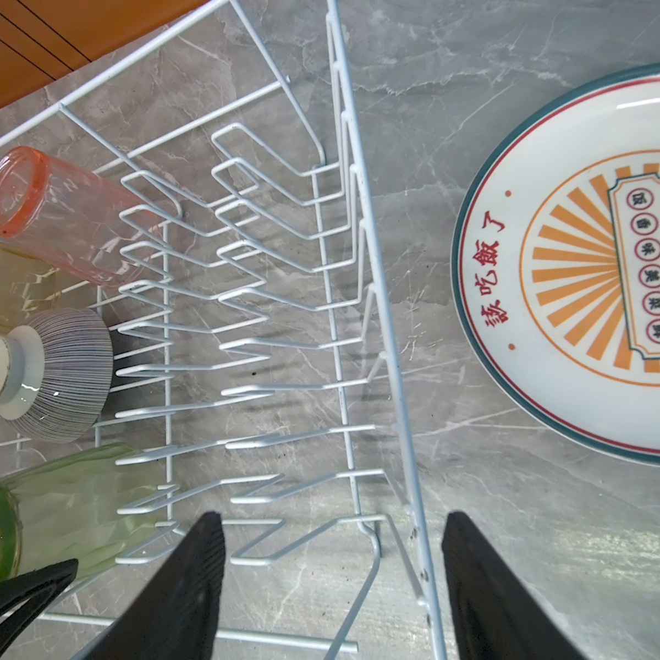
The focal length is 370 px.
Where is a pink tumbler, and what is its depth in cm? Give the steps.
Position in the image: (53, 207)
Edge pixels: (49, 262), (90, 173)
Apparent size = sqrt((90 - 49)**2 + (262 - 173)**2) = 98 px
True size ~ 7.1 cm
Depth = focal length * true size / apparent size = 370 * 7.1 / 98 = 26.8 cm
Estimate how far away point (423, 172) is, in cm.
26.7
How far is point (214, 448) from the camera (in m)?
0.297
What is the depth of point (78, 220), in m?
0.271
